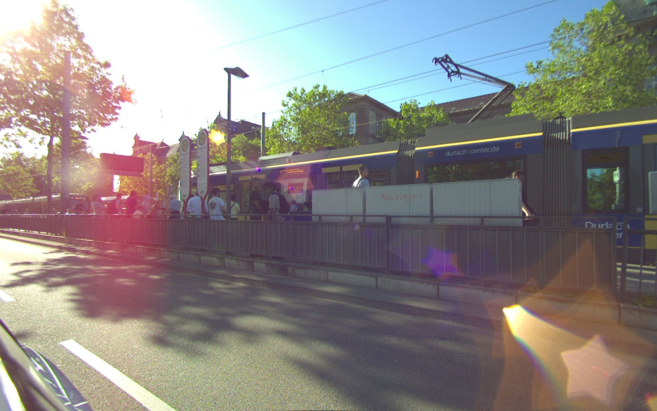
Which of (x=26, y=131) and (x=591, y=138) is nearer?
(x=591, y=138)

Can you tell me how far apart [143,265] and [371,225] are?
263 inches

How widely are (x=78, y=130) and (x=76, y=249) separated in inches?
443

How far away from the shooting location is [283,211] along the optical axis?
23.5 ft

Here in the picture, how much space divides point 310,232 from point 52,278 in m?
6.06

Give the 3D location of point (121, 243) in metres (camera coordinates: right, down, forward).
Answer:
(-6.80, 1.27, 11.51)

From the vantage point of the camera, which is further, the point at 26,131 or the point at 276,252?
the point at 26,131

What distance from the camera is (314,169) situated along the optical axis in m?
11.2

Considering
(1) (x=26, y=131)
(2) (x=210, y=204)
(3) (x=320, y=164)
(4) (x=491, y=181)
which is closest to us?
(4) (x=491, y=181)

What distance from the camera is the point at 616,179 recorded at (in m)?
6.60

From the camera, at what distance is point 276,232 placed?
7.03 meters

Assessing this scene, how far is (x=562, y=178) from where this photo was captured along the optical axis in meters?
7.12

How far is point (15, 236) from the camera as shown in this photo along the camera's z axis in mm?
19879

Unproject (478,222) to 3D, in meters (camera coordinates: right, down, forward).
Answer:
(2.18, 0.25, 4.79)

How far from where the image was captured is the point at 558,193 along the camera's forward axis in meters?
7.17

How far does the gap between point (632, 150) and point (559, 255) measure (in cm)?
415

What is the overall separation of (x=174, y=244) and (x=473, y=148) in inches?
322

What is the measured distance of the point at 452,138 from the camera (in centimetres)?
875

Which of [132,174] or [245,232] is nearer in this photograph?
[245,232]

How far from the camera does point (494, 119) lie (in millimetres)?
8294

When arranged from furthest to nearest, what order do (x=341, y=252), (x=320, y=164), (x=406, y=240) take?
(x=320, y=164), (x=341, y=252), (x=406, y=240)

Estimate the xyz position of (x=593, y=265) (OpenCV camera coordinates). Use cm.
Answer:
(312, 69, 394)

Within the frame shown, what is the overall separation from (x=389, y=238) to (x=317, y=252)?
5.00ft
